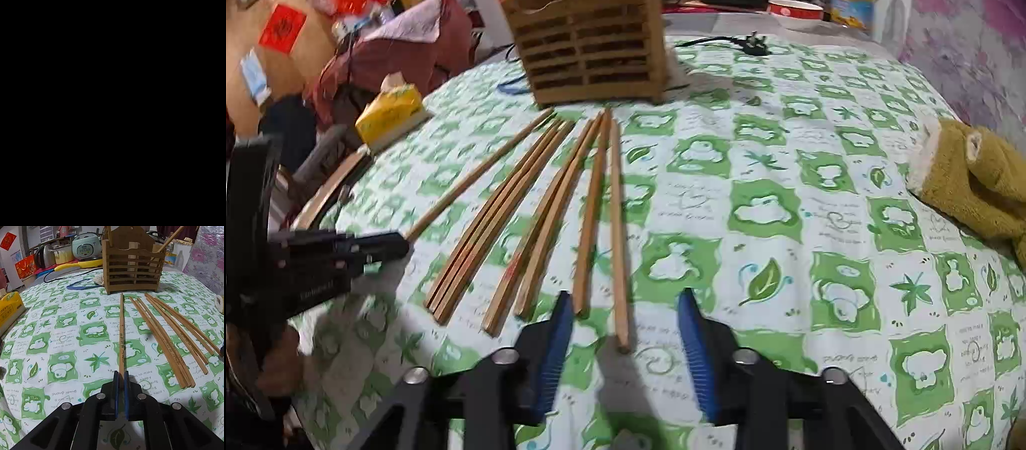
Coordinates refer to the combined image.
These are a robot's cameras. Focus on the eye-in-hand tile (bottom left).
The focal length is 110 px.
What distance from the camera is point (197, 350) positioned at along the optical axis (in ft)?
0.471

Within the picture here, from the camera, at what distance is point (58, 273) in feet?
1.538

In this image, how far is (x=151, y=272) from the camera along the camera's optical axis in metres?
0.237

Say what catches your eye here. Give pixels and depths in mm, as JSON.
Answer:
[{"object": "lone chopstick", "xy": [121, 335], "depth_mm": 168}, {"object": "worktop", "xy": [62, 339], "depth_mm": 165}, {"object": "wooden utensil holder", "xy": [133, 263], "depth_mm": 216}]

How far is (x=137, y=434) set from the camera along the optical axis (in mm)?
78

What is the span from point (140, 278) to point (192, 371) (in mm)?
236

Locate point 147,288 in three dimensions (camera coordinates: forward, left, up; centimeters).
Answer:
(27.2, -9.4, 13.4)

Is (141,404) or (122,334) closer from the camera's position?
(141,404)

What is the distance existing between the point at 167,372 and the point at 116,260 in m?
0.235

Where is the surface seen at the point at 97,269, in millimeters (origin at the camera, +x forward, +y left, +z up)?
(437, 71, 311)

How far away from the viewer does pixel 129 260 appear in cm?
20.6

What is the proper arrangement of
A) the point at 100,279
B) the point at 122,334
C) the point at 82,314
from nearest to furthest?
the point at 122,334 → the point at 82,314 → the point at 100,279

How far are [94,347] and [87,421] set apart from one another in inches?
4.30

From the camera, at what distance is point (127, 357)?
143 millimetres

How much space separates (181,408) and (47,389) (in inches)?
5.55

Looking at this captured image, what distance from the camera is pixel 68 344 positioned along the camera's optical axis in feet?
0.518

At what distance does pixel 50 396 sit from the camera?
0.106 meters

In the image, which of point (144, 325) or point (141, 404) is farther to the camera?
point (144, 325)
